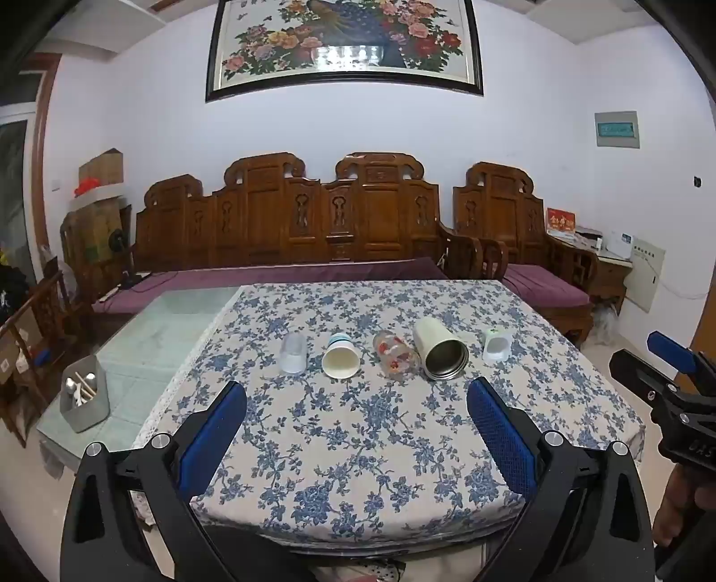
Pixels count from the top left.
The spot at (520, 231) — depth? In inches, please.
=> 62 in
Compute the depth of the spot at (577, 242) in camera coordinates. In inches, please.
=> 55 in
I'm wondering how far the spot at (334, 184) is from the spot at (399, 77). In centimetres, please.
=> 83 cm
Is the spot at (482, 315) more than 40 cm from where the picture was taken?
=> yes
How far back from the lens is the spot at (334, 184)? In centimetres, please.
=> 151 cm
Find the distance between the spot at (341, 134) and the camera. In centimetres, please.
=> 142 cm
